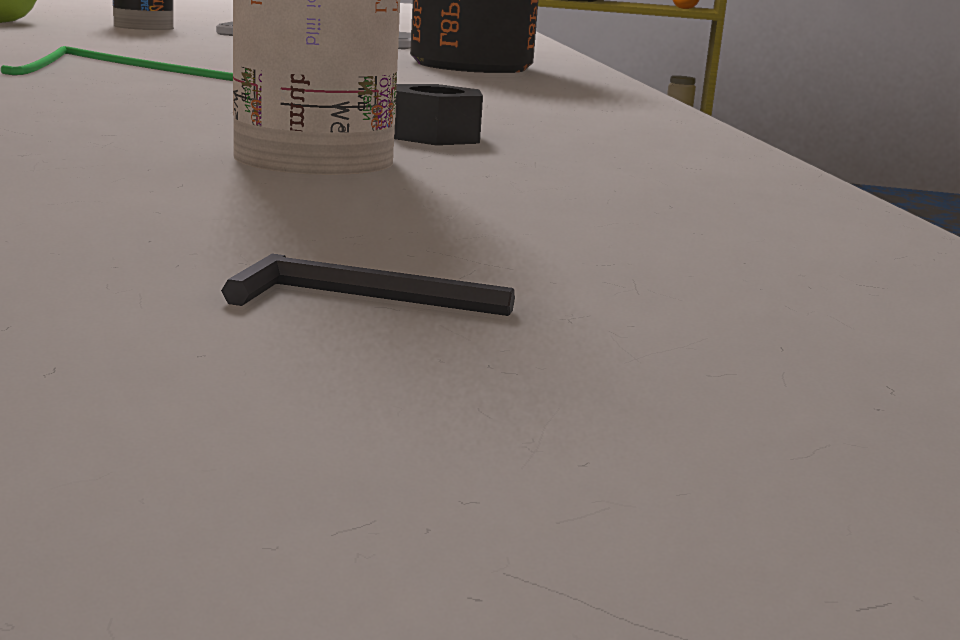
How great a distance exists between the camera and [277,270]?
0.852 ft

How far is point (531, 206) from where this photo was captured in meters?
0.363

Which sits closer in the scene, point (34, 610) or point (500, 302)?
point (34, 610)

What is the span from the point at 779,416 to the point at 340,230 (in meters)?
0.152

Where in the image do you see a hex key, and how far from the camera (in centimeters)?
[366,285], 25.6 centimeters

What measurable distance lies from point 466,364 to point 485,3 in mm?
555

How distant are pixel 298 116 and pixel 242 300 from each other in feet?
0.498

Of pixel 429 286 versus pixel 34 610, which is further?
pixel 429 286

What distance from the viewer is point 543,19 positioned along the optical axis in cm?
396.7

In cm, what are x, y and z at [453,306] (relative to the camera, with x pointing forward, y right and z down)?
(25.3, -0.6, -0.3)

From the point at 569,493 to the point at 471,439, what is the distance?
23 mm

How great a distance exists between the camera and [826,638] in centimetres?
13.8

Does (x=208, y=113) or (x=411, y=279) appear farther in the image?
(x=208, y=113)

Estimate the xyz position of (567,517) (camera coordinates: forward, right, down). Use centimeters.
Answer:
(16.3, 1.3, 2.9)

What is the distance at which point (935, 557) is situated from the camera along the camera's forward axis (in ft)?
0.522

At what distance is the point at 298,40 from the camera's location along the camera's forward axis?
0.373 meters

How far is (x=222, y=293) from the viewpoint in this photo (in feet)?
0.805

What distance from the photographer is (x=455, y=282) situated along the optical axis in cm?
25.4
